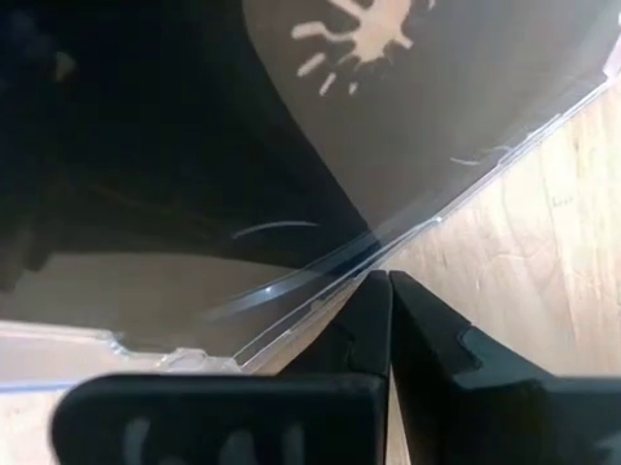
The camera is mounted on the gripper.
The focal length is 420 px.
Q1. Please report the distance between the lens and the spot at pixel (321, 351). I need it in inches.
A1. 2.6in.

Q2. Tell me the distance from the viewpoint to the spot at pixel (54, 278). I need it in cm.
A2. 11.5cm.

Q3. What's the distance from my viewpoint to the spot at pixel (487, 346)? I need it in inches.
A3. 2.6in.

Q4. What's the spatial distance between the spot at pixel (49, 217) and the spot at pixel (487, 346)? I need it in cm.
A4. 11.1cm.

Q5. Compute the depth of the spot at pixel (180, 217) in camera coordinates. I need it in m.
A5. 0.117m.

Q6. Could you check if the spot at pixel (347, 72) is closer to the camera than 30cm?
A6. Yes.

